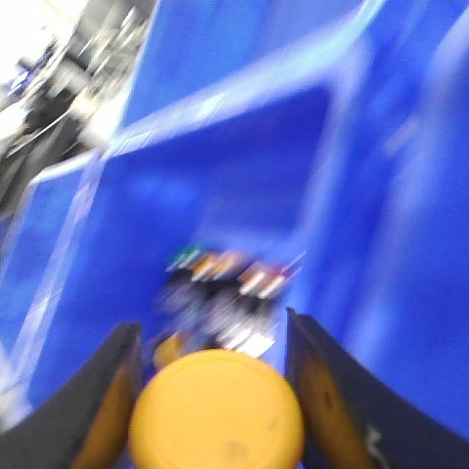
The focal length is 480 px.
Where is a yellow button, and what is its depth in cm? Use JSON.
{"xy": [218, 410], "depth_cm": 9.3}
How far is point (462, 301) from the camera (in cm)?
19.3
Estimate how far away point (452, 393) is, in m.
0.194
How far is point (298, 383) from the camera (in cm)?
10.4
